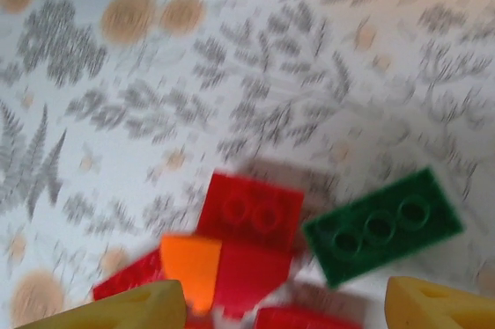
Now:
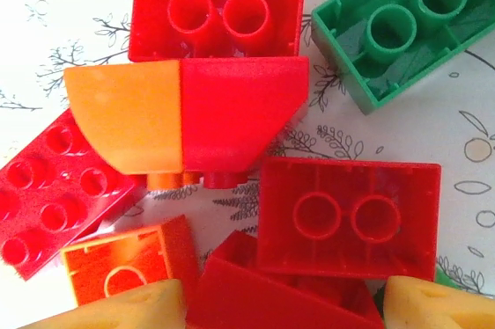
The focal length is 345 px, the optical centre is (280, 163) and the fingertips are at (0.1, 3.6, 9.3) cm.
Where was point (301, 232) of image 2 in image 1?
out of view
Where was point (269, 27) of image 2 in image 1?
[276, 227]
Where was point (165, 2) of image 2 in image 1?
[222, 201]
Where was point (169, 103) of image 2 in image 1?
[212, 265]
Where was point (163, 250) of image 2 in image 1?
out of view
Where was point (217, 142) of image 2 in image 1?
[234, 292]
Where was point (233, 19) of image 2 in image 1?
[258, 218]
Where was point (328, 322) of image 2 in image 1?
out of view
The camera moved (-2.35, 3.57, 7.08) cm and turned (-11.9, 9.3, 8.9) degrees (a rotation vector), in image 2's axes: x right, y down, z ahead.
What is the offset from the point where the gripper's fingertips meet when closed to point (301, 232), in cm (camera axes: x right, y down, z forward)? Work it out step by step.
In image 1: out of view, so can't triangulate
Depth ≈ 9.0 cm
Right of the camera = (x - centre x) · depth / focal length = (301 - 280) · 9.0 / 345 = 0.5 cm
Down from the camera = (y - centre y) · depth / focal length = (232 - 163) · 9.0 / 345 = 1.8 cm
Offset = (right, down, depth) - fingertips = (0.5, 1.8, 9.0) - (0.1, 3.6, 9.3) = (0.4, -1.8, -0.3) cm
Between the fingers? maybe
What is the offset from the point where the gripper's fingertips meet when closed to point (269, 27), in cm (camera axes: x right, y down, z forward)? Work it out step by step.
In image 1: (276, 227)
Lens distortion: small
Corrected for the turn = (276, 227) rotated by (11.9, -9.3, -8.9) degrees = (224, 159)
Parallax in y = 159 - 27 = 132 px
Pixels from centre = 159 - 163 = -4 px
Depth = (focal length · move down - pixels from centre · move ahead) / parallax = (345 · 3.57 - (-4) · 7.08) / 132 = (1231.65 - (-28.32)) / 132 = 1259.97 / 132 = 9.5 cm
Right of the camera = (x - centre x) · depth / focal length = (269 - 280) · 9.5 / 345 = -0.3 cm
Down from the camera = (y - centre y) · depth / focal length = (27 - 163) · 9.5 / 345 = -3.7 cm
Offset = (right, down, depth) - fingertips = (-0.3, -3.7, 9.5) - (0.1, 3.6, 9.3) = (-0.4, -7.3, 0.2) cm
Between the fingers? no
